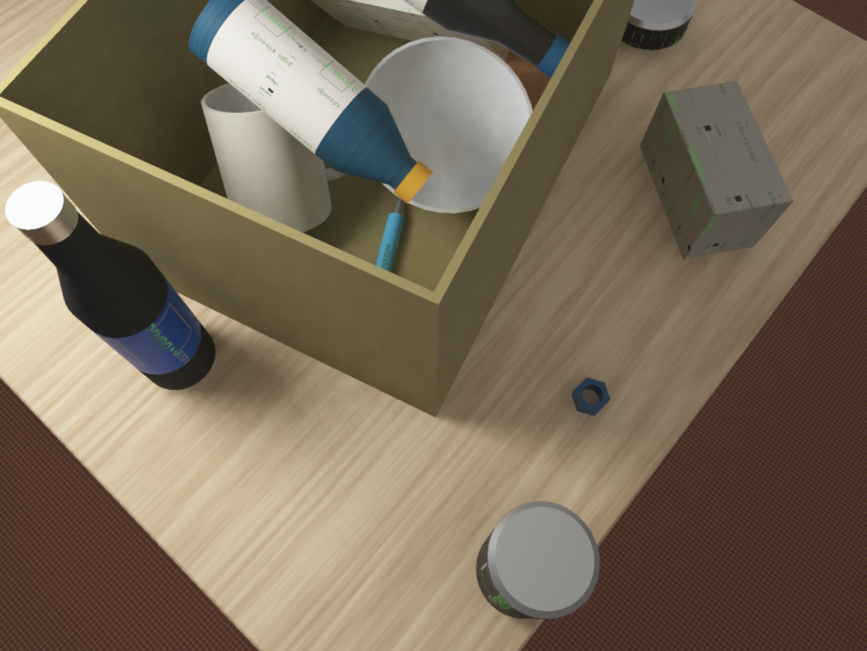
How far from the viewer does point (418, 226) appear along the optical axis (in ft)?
2.057

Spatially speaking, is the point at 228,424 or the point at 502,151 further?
the point at 502,151

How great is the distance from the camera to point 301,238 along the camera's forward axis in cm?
37.3

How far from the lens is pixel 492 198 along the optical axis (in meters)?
0.383

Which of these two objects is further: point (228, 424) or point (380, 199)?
point (380, 199)

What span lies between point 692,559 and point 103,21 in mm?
1303

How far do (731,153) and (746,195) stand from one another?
42 mm

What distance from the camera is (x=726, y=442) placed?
141.8cm

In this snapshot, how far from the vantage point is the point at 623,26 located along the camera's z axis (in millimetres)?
624

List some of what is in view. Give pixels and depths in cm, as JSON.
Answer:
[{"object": "bottle", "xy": [306, 91], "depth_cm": 46.3}, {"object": "can", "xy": [538, 562], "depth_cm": 40.2}]

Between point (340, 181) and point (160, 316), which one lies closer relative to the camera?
point (160, 316)

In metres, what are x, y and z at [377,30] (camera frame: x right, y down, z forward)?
(-0.057, -0.296, 0.693)

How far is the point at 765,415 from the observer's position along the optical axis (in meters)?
1.441

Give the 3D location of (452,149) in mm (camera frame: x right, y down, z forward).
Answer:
(17, -155, 610)

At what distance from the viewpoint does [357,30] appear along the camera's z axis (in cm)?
71.8

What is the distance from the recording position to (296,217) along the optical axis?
568 mm

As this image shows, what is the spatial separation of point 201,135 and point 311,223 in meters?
0.136

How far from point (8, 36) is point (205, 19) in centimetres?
40.7
